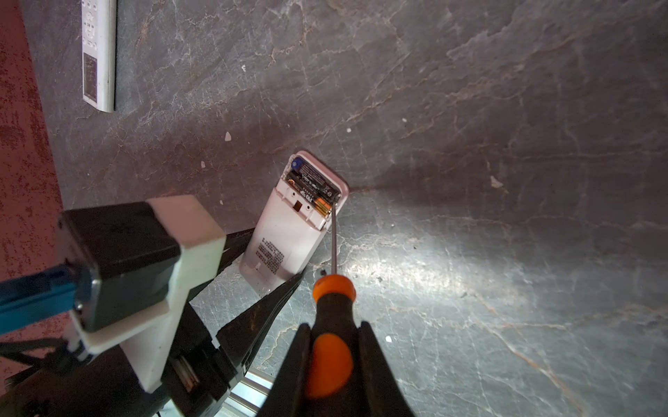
Prompt: If I'm looking through this camera, how far away is pixel <396, 257> in metres?
Response: It's about 0.165 m away.

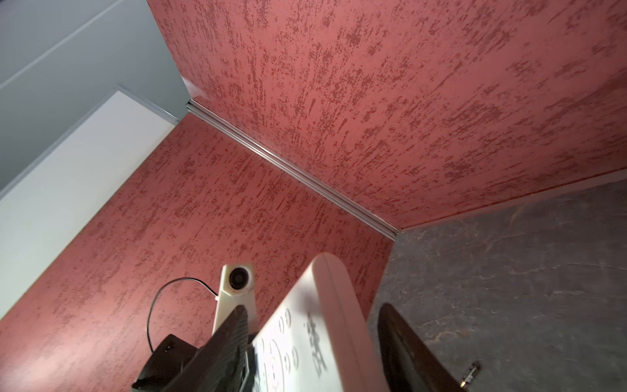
Prompt: If I'm looking through this camera, how far away is pixel <408, 320> in metres?
Response: It's about 0.558 m away.

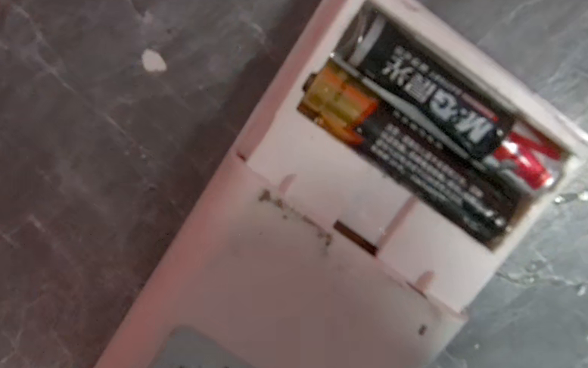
Prompt: If I'm looking through this camera, how far away is pixel <556, 318> in metres?
Response: It's about 0.117 m away.

